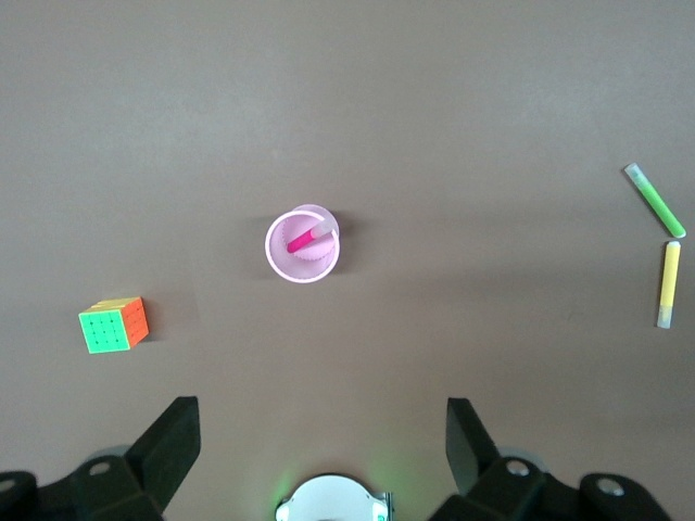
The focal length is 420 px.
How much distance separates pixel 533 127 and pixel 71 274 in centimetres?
70.3

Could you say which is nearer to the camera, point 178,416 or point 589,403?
point 178,416

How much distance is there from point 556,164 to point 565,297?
0.648ft

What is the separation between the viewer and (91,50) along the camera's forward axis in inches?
21.88

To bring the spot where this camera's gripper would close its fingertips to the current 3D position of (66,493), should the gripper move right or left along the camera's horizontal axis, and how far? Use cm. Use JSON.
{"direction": "left", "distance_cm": 5.9}

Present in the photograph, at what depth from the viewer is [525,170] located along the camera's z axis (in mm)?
585

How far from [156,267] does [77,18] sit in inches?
13.47

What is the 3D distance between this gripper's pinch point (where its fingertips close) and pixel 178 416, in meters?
0.056

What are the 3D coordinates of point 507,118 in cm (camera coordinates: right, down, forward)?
(21.3, -19.9, 56.9)

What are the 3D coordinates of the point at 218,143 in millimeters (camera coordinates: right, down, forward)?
(-183, -168, 582)

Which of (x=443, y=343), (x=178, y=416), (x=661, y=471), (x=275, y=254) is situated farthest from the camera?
(x=661, y=471)

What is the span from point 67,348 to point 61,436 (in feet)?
0.532

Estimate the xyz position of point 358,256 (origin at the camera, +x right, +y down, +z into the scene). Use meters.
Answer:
(0.012, -0.012, 0.617)

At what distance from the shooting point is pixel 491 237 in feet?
1.991

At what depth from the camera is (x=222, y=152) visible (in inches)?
23.02

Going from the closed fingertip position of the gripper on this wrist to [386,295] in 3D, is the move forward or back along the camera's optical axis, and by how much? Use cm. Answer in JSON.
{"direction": "forward", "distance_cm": 46.5}

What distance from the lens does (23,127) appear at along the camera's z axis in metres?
0.579

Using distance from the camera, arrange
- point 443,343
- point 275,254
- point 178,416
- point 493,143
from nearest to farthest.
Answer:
point 178,416, point 275,254, point 493,143, point 443,343

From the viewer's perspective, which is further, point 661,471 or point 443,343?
point 661,471

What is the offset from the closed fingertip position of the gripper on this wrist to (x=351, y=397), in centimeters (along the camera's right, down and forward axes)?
(1.1, 14.9, 50.5)

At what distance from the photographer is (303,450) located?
2.274 feet

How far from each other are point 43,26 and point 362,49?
41.9 centimetres

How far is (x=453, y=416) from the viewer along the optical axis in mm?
141

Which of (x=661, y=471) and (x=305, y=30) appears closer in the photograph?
(x=305, y=30)

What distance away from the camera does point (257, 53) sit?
55.4 centimetres

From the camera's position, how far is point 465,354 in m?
0.649

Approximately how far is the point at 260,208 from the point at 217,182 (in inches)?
2.72
